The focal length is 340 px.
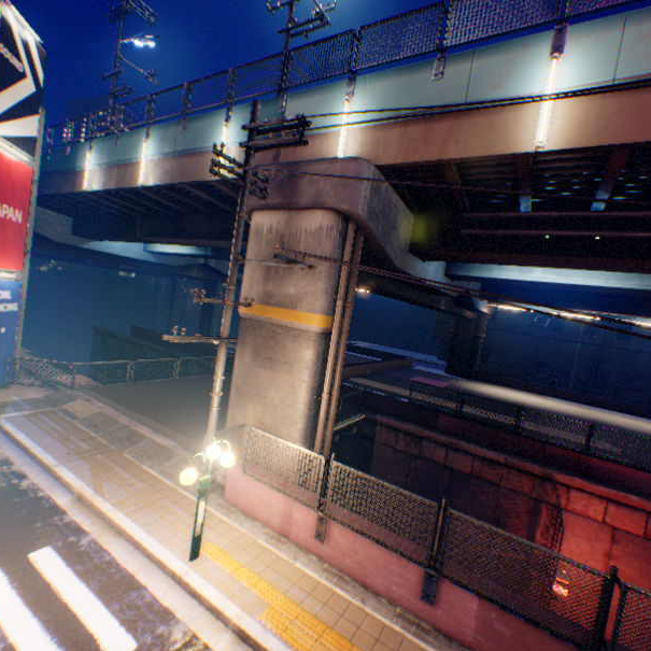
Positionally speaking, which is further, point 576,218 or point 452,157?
point 576,218

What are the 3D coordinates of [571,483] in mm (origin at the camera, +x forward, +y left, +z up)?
(13361, -9737, -6246)

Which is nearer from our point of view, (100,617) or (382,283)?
(100,617)

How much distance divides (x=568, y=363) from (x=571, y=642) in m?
43.6

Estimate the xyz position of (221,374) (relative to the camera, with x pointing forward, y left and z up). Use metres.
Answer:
(8.76, 2.63, -1.25)

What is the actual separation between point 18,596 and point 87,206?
22.6m

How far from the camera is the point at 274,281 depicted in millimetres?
10126

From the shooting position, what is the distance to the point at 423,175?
9.95 m

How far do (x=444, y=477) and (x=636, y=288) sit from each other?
11121 millimetres

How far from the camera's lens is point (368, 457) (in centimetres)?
1819

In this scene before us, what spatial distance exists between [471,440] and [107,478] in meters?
14.2

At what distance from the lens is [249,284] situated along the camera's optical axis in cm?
1068

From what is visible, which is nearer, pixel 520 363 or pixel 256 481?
pixel 256 481

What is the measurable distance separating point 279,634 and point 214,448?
3.29 m

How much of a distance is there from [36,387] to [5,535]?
10130mm

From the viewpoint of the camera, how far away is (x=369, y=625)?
5.92 metres

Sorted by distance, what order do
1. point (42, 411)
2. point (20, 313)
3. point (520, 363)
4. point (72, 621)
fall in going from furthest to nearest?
point (520, 363), point (20, 313), point (42, 411), point (72, 621)

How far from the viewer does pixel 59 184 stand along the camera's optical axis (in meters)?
19.7

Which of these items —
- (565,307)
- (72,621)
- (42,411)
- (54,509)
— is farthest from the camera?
(565,307)

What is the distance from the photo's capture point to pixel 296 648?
5.35 metres

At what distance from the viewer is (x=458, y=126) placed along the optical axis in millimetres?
8238

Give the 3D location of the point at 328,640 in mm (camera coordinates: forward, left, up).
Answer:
(5546, -57, -5101)

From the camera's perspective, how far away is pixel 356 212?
901 cm
